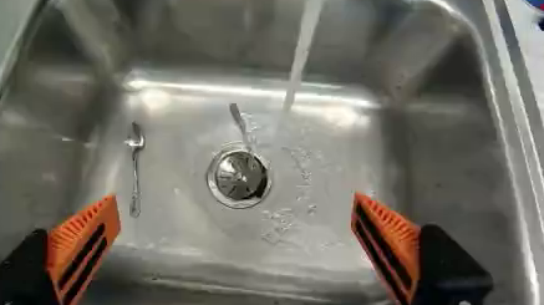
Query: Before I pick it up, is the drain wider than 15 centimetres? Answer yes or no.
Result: no
